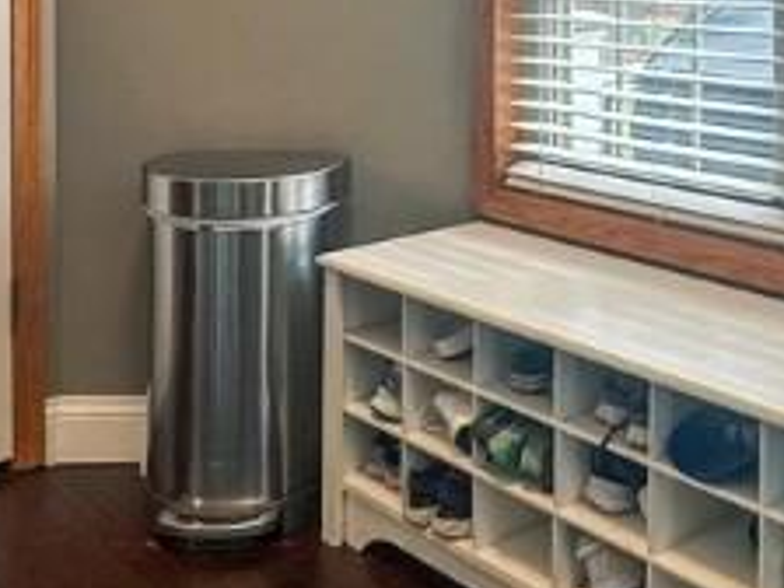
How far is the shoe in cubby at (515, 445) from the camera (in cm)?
202.6
